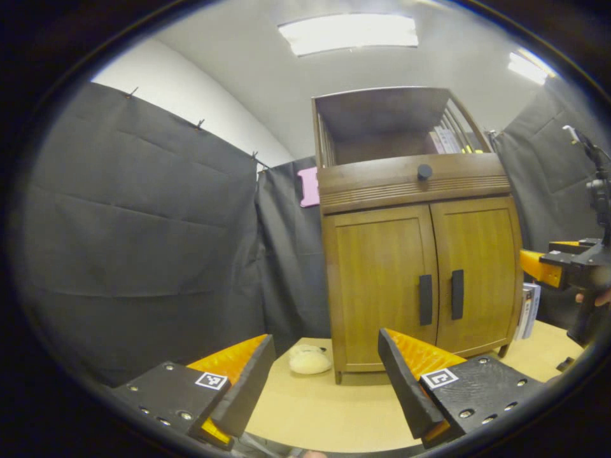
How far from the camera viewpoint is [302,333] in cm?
132.4

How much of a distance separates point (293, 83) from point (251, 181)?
5.815 ft

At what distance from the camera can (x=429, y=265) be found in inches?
18.16

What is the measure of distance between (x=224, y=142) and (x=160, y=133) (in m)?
0.68

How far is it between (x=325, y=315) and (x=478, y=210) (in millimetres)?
1229

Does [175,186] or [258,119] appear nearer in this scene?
[175,186]

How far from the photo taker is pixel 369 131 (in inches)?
38.12

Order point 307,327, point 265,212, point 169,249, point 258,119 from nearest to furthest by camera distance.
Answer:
point 169,249 → point 307,327 → point 265,212 → point 258,119

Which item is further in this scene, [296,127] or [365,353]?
[296,127]

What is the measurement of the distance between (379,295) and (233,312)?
1.03 m

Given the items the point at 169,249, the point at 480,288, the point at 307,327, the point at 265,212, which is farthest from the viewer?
the point at 265,212

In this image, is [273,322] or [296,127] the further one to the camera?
[296,127]

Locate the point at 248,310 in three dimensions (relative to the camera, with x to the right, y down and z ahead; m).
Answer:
(-0.404, 0.635, 1.277)

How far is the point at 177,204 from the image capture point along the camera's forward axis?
1019 millimetres

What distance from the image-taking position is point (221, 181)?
1.42 meters

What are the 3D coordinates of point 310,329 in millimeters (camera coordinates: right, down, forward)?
(24, 827, 1320)

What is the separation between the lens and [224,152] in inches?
59.41

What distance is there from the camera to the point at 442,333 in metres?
0.40

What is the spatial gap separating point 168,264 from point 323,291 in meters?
1.02

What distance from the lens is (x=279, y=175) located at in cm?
182.1

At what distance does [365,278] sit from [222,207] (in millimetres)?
1183

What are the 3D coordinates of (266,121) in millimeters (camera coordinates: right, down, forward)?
(-655, -1949, 2821)

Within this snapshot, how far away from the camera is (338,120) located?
0.91 metres
